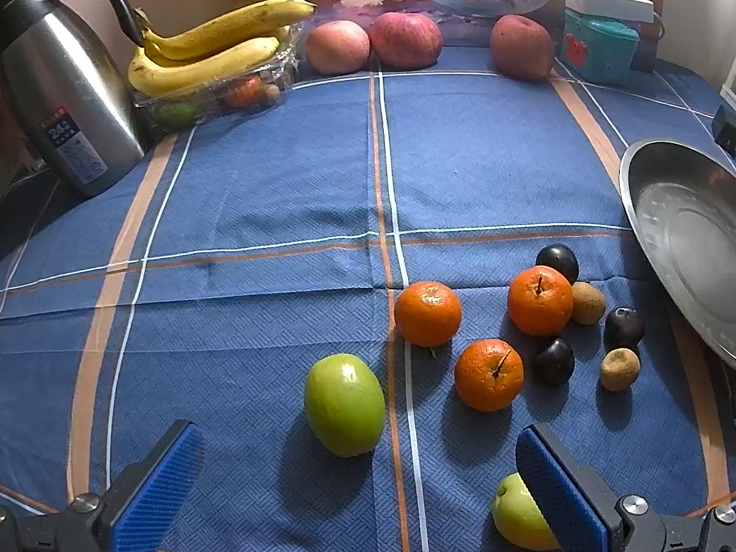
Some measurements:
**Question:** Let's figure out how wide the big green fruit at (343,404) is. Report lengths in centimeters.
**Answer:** Maybe 3.9 cm.

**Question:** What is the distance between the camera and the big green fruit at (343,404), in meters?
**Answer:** It's 0.167 m away.

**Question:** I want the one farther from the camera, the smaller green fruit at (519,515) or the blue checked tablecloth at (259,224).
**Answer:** The blue checked tablecloth.

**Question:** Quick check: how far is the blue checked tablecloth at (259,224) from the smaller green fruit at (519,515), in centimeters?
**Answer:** I get 24.8 cm.

